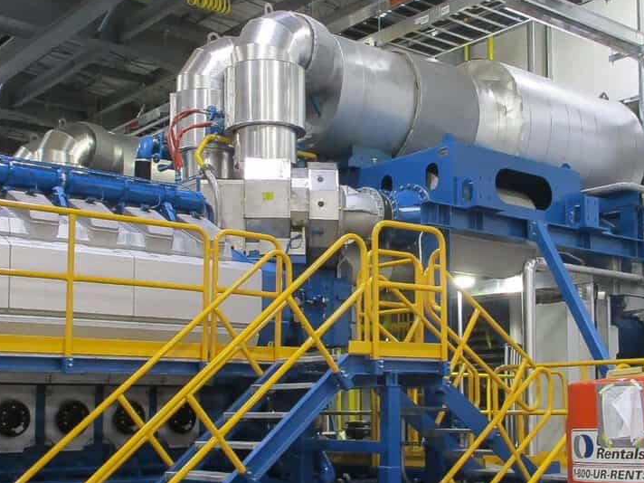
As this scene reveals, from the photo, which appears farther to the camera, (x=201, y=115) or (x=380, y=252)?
(x=201, y=115)

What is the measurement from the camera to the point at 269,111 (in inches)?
379

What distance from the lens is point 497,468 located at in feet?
29.2

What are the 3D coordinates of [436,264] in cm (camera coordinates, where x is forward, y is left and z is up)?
(962, -110, -22)

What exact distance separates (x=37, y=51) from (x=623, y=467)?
11713 mm

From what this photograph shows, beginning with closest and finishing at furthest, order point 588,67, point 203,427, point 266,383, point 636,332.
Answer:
point 266,383 < point 203,427 < point 636,332 < point 588,67

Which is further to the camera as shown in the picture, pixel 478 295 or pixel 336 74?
pixel 478 295

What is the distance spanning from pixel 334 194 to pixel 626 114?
5372 mm

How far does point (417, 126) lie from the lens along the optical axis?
433 inches

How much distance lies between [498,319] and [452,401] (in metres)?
6.16

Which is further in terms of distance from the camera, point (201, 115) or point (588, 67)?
point (588, 67)

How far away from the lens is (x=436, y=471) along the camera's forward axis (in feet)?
30.8

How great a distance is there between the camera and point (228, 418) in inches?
287

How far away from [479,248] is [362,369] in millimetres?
3441

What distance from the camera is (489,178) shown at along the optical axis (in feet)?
34.4

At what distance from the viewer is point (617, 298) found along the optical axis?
12.2 meters

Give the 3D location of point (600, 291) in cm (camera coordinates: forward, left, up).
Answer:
(1179, -330, -60)

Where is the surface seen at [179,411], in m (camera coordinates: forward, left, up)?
(9.21, 1.31, -1.57)

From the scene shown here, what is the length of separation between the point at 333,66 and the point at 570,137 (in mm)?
3421

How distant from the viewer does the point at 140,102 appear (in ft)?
64.8

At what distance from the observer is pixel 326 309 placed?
9.63 meters

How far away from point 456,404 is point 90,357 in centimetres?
307

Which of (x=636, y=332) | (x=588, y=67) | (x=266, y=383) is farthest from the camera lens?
(x=588, y=67)
